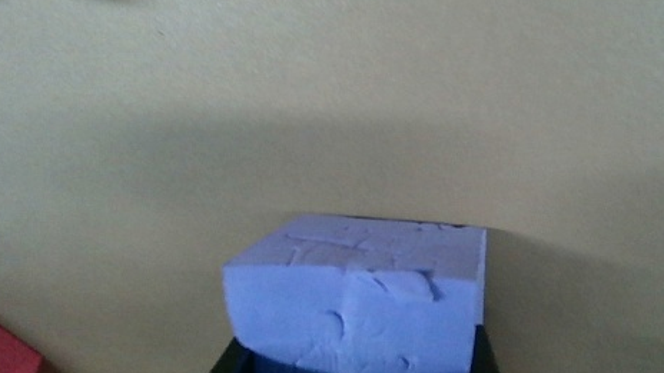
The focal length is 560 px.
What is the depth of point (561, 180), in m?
0.179
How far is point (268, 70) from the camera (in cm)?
19.5
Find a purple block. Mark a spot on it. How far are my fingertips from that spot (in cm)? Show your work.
Where the fingertips would meet: pixel (363, 368), depth: about 16.4 cm
Purple block: pixel (357, 313), depth: about 12.8 cm
Ahead = object depth - fingertip depth = 12.8 - 16.4 = -3.6 cm
Right of the fingertips: about 0.1 cm
Down from the fingertips: about -2.7 cm
Straight-line distance = sqrt(ahead^2 + right^2 + down^2) = sqrt((-3.6)^2 + 0.1^2 + (-2.7)^2) = 4.5 cm
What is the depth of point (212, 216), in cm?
20.8
